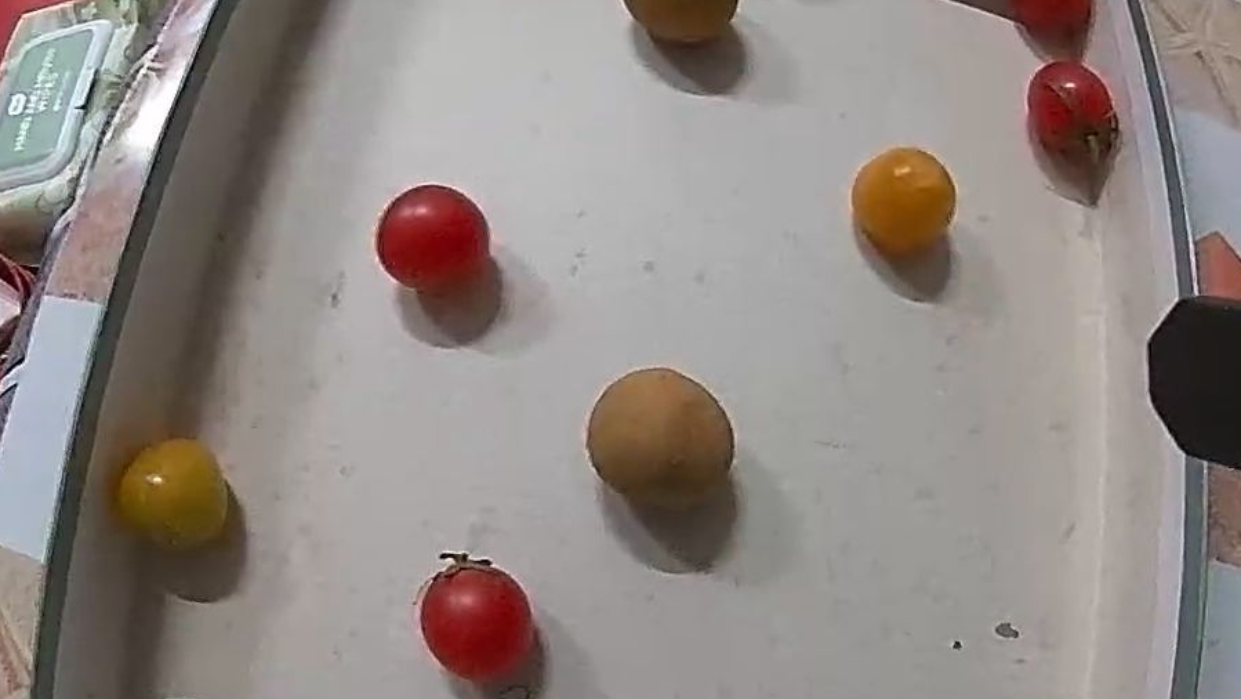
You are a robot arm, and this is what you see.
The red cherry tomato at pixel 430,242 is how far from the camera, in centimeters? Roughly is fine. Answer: The depth is 15 centimeters.
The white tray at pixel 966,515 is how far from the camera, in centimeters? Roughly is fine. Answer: The depth is 16 centimeters.
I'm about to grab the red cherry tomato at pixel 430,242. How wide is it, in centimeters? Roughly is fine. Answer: It's about 2 centimeters across.
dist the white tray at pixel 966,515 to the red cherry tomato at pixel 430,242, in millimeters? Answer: They're about 120 millimeters apart.
